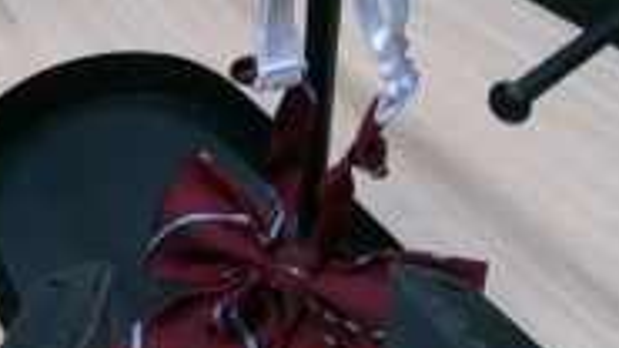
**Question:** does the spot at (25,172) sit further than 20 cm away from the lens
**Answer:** Yes.

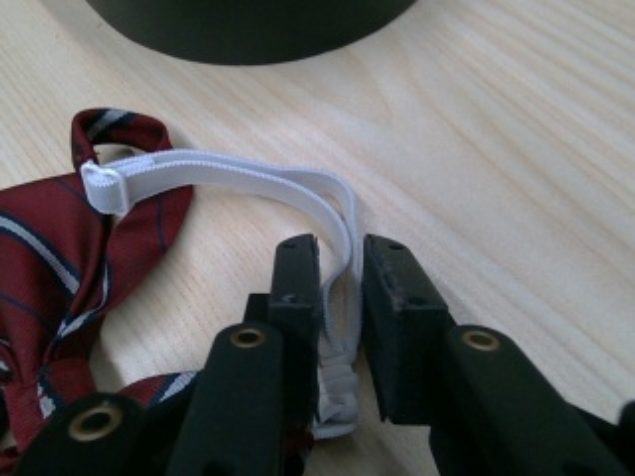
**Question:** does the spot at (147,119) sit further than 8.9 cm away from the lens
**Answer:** Yes.

